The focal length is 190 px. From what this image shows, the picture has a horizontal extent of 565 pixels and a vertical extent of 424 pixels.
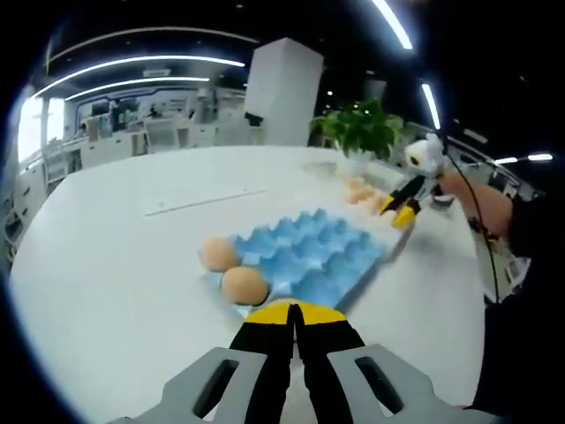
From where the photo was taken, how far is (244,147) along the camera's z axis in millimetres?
937

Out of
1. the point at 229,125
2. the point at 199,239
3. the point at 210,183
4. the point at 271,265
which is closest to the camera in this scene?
the point at 271,265

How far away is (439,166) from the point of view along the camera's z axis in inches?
10.77

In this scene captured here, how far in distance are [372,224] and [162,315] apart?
350 mm

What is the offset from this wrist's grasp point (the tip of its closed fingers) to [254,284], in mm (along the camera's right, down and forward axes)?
(-29, 11, 32)

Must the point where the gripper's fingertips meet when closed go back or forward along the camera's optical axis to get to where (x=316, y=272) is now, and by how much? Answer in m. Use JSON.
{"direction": "forward", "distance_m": 0.068}

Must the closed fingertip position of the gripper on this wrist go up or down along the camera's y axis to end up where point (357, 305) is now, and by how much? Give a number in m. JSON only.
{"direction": "down", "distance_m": 0.058}

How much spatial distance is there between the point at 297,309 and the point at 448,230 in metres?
0.605

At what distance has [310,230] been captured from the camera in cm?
26.0

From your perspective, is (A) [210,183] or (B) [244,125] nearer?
(A) [210,183]

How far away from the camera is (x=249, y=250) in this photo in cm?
23.1

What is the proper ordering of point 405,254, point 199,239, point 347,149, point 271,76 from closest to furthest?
1. point 199,239
2. point 405,254
3. point 347,149
4. point 271,76

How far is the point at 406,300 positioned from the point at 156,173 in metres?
0.676

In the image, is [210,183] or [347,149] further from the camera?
[347,149]

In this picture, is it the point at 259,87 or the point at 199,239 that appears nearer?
the point at 199,239

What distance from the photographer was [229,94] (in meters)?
4.722

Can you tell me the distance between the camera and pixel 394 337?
6.13 inches

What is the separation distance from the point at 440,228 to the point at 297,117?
318.2 centimetres

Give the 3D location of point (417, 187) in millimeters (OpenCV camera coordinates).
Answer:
(267, -59, 329)

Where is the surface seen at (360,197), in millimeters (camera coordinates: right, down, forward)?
(168, -43, 429)

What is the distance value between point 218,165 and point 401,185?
1.814 ft

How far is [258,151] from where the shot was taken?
897 mm

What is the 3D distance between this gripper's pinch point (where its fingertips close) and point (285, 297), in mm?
44

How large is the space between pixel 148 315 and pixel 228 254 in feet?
0.380

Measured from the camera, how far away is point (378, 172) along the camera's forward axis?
3.201ft

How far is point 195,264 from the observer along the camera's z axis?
21.3 centimetres

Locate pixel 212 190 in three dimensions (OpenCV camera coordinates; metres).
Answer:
(-0.184, -0.059, 0.412)
